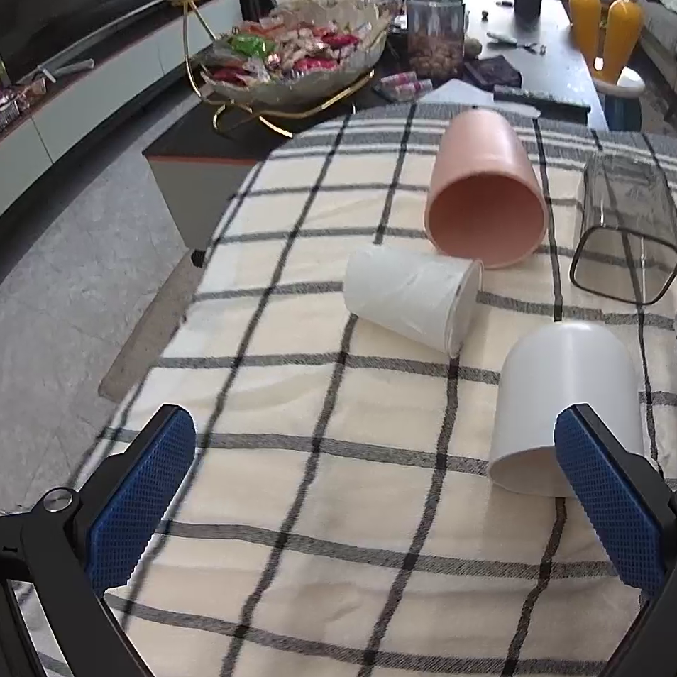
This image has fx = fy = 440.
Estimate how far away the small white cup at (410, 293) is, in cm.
22.5
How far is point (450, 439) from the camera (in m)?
0.202
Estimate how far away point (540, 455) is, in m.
0.144
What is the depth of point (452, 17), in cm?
59.2
